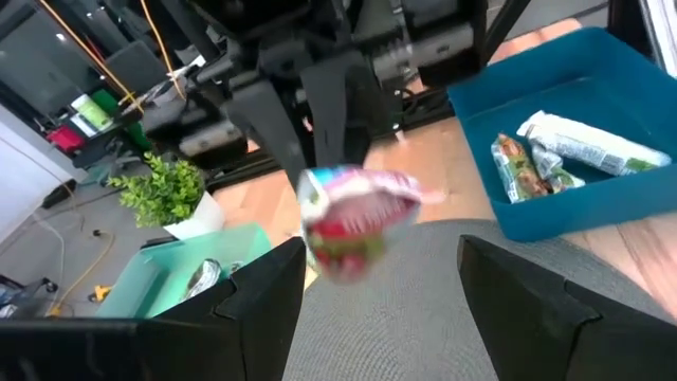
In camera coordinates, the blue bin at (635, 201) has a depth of 28.7 cm.
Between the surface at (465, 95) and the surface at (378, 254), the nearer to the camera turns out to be the surface at (378, 254).
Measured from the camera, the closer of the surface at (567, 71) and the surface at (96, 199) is the surface at (567, 71).
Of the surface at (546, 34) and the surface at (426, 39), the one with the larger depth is the surface at (546, 34).
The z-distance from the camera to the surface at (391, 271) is 38.5 cm.
